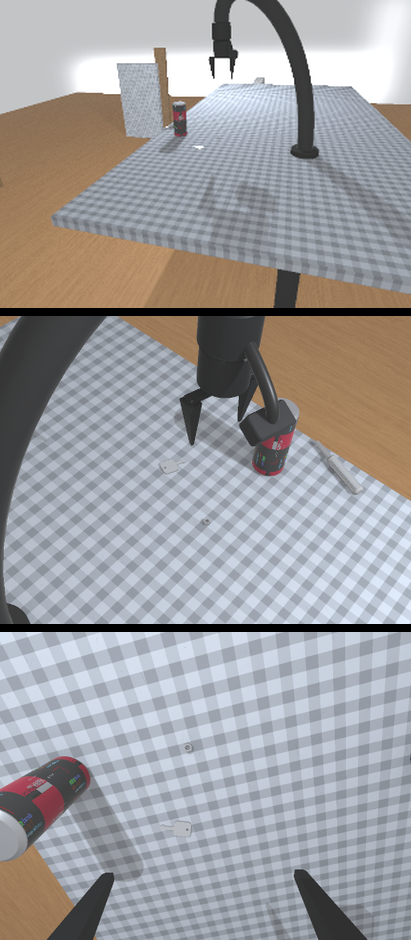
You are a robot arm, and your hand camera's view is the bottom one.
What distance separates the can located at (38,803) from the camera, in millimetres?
212 millimetres.
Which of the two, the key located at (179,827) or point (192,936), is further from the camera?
Point (192,936).
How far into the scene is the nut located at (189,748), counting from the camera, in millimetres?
295 millimetres.
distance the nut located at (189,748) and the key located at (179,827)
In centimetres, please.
11.7 centimetres.
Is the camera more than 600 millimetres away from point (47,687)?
No.
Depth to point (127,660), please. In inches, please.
10.2 inches.
